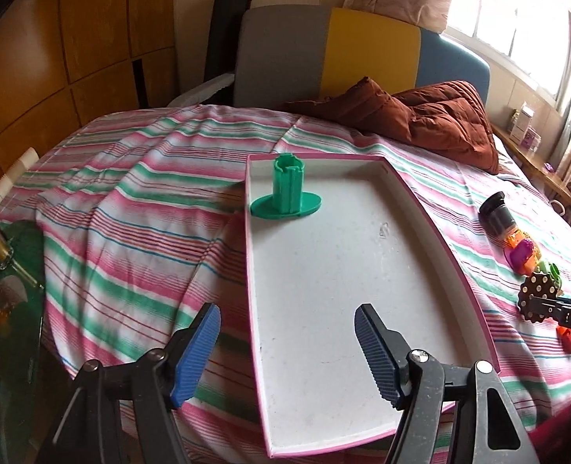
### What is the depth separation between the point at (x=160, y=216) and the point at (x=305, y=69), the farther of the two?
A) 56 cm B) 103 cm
A)

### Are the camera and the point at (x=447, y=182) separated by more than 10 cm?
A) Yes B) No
A)

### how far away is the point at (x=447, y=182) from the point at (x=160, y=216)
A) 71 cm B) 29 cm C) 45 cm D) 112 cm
C)

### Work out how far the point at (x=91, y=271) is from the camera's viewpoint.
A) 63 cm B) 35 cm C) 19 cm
C)

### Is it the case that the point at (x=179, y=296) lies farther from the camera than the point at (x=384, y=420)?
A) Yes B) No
A)

